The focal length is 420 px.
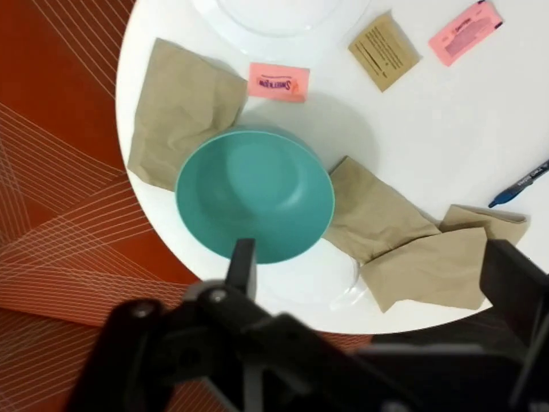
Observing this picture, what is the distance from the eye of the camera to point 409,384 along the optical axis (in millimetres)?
80

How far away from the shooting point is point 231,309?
0.11 metres

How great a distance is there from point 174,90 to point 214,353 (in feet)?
1.25

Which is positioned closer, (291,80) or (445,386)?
(445,386)

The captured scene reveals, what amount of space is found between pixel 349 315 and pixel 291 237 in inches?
7.94

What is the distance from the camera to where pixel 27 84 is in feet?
2.40

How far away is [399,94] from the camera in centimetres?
44.4

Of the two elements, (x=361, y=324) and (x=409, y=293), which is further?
(x=361, y=324)

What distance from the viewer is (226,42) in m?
0.42

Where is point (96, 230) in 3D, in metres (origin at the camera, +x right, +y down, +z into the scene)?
(-0.377, 0.052, 0.903)

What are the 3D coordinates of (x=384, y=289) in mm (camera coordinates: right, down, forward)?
(149, 114, 563)

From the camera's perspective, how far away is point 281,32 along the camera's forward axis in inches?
16.35

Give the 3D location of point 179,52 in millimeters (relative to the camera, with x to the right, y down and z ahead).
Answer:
(-95, -155, 428)

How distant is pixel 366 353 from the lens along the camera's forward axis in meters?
0.09

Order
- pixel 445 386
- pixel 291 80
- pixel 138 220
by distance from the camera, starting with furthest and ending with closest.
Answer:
pixel 138 220 > pixel 291 80 > pixel 445 386

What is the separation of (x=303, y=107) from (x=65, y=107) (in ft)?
1.64

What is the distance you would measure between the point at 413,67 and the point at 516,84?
0.11m

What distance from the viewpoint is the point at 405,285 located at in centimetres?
55.7

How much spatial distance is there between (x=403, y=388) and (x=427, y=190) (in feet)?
1.52

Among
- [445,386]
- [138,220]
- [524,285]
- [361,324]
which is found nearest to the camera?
[445,386]

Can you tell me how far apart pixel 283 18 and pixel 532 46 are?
24.8 centimetres

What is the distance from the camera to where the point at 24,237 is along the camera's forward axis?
0.93m

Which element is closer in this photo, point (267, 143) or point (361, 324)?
point (267, 143)
